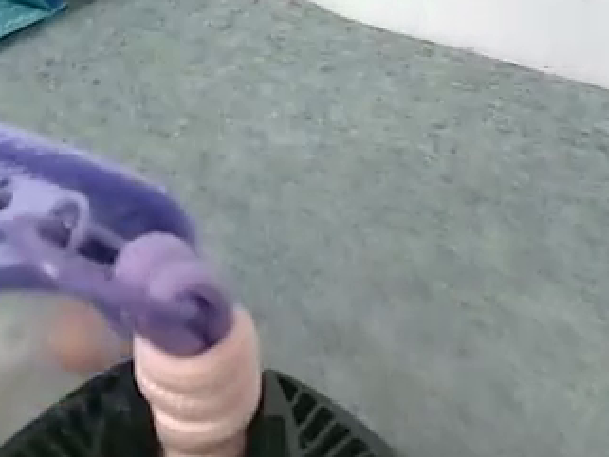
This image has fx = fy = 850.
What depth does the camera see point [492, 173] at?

approx. 40.8 centimetres

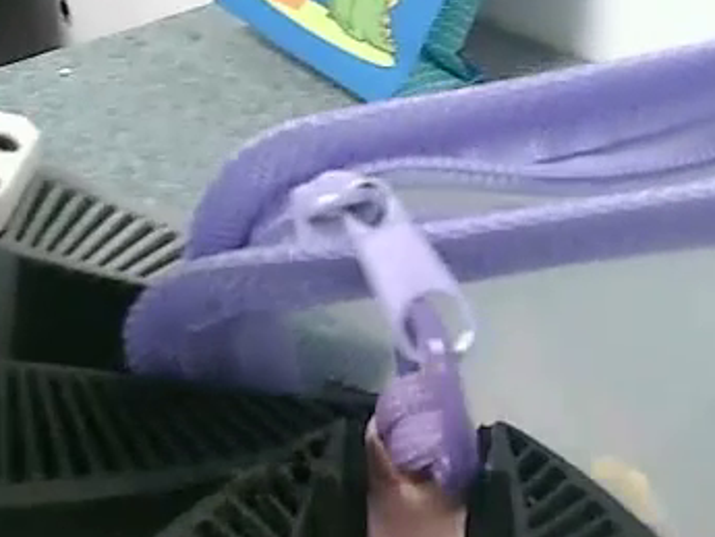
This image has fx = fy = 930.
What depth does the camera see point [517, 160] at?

approx. 12.2 centimetres

